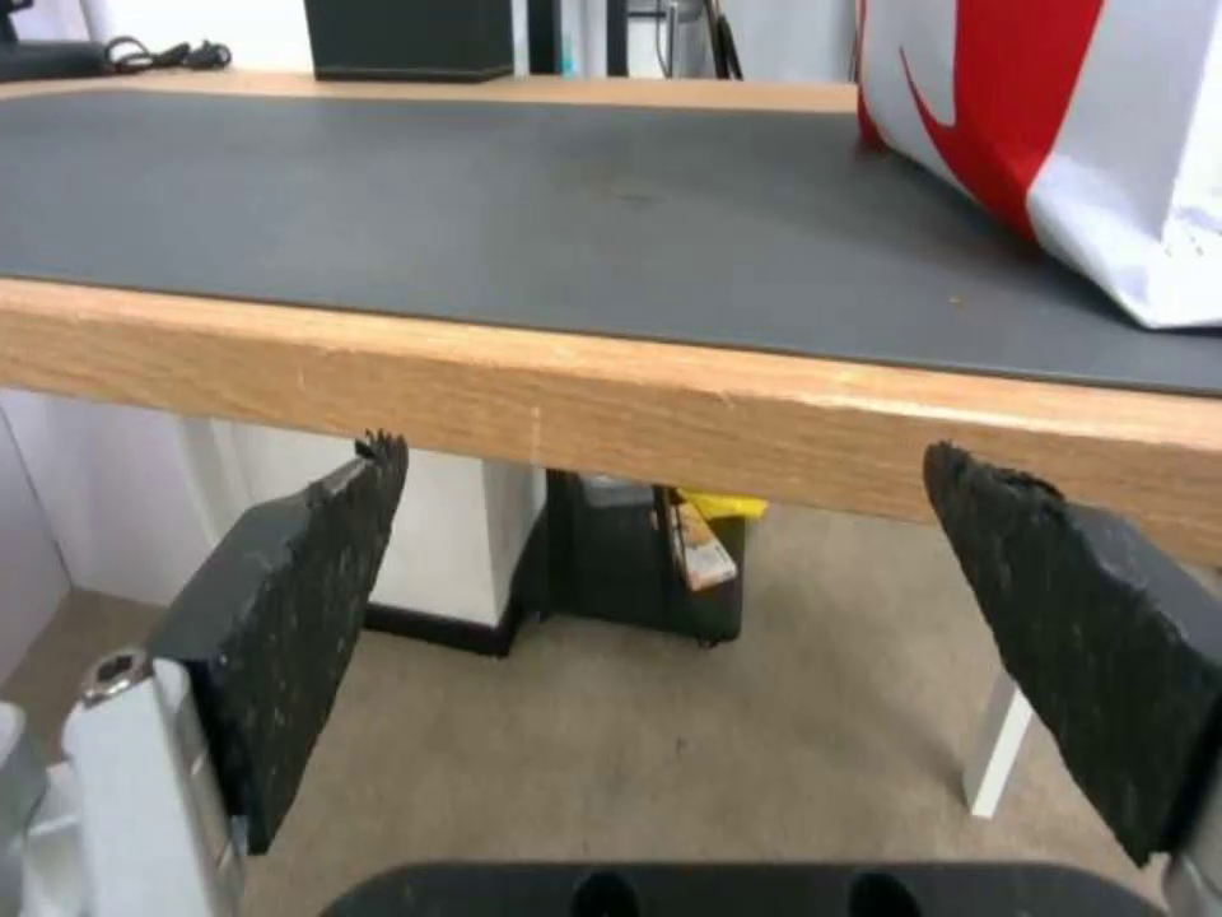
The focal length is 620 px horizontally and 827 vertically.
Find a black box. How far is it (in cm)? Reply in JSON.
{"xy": [363, 40], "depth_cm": 68.9}
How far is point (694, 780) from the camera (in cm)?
100.0
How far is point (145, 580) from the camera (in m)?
1.302
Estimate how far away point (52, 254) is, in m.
0.246
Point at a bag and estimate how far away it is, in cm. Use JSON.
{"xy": [1071, 112], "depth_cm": 18.0}
